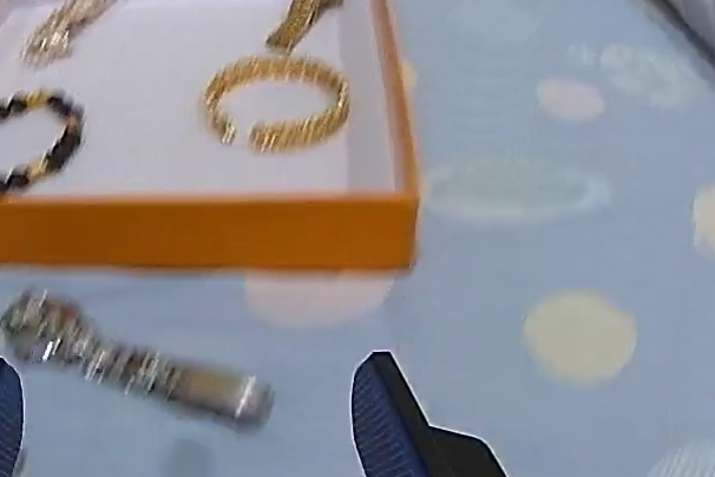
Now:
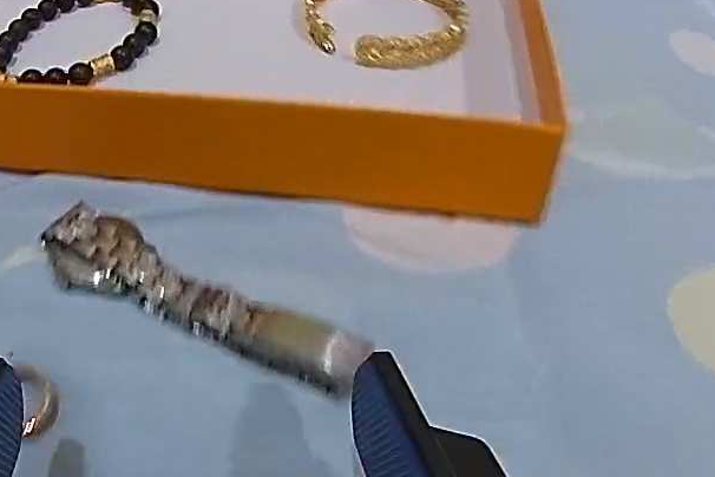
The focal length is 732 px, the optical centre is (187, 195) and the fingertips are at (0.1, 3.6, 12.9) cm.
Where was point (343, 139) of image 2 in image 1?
[236, 222]
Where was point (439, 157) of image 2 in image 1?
[323, 225]
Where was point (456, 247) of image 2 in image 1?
[339, 299]
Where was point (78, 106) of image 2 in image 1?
[20, 208]
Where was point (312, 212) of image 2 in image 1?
[219, 281]
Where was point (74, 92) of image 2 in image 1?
[16, 197]
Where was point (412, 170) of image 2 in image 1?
[301, 238]
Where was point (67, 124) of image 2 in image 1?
[13, 224]
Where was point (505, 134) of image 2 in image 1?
[375, 201]
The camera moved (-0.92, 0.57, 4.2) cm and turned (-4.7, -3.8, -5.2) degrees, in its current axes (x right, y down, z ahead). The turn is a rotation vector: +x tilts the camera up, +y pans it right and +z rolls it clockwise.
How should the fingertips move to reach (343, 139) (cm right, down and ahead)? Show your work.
Match in image 1: (236, 222)
Lens distortion: small
With the camera's turn undone = (236, 222) rotated by (4.7, 3.8, 5.2) degrees = (285, 169)
Disparity in x = 285 - 343 = -58 px
Pixels from centre = 285 - 187 = 98 px
Depth = (focal length * move right - pixels from centre * move ahead) / disparity = (732 * (-0.92) - 98 * 4.2) / (-58) = (-673.44 - 411.6) / (-58) = -1085.04 / (-58) = 18.7 cm
Right of the camera = (x - centre x) * depth / focal length = (343 - 187) * 18.7 / 732 = 4.0 cm
Down from the camera = (y - centre y) * depth / focal length = (139 - 195) * 18.7 / 732 = -1.4 cm
Offset = (right, down, depth) - fingertips = (4.0, -1.4, 18.7) - (0.1, 3.6, 12.9) = (3.9, -5.0, 5.8) cm
If I closed now, would that point be between the fingertips? no
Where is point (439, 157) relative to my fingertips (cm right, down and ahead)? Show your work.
Match in image 1: (323, 225)
Lens distortion: too large to triangulate
Depth by eye ≈ 17.1 cm
Right of the camera ≈ 6.1 cm
Down from the camera ≈ -0.9 cm
Offset = (right, down, depth) - fingertips = (6.1, -0.9, 17.1) - (0.1, 3.6, 12.9) = (6.0, -4.5, 4.2) cm
If I closed now, would that point be between the fingertips? no
